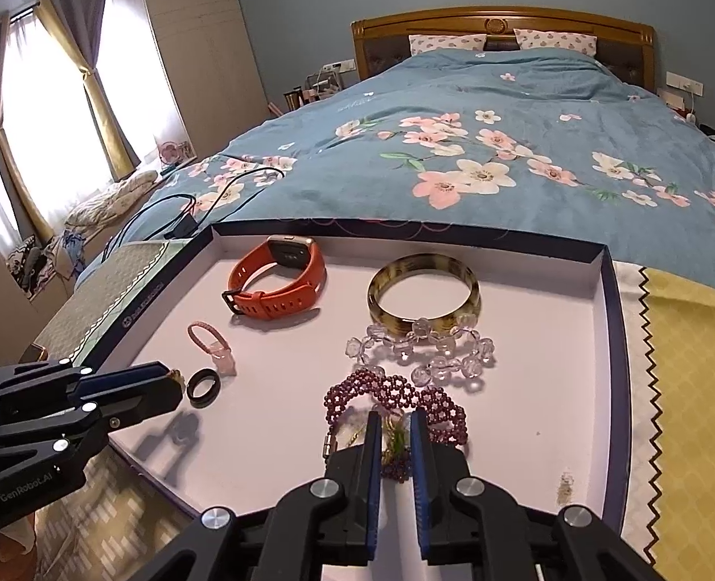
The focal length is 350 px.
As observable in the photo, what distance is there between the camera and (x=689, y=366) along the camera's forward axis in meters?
0.11

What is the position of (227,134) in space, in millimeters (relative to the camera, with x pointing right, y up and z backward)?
(-997, 1209, -2353)

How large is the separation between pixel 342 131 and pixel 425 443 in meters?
0.84

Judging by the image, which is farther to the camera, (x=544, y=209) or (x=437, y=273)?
(x=544, y=209)

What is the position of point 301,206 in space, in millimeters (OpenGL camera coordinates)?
(-79, 117, -474)

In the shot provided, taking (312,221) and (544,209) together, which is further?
(544,209)

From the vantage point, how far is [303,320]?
20.6cm

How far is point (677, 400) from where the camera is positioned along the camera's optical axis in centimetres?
10.6

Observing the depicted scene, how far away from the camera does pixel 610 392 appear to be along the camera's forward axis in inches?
4.35

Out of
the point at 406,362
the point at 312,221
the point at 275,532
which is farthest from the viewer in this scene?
the point at 312,221

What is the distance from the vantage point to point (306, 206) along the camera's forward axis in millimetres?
471

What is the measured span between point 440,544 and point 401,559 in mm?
57

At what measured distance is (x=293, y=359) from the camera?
0.18 meters

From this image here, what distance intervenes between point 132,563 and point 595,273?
0.29 m

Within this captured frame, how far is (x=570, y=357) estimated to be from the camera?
143 millimetres

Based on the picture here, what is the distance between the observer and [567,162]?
1.748ft

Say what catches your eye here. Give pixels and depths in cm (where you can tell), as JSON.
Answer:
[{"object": "black ring", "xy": [203, 387]}, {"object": "purple bead bracelet", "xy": [396, 397]}, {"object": "tray", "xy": [562, 397], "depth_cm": 12.9}]

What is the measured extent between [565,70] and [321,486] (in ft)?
5.84
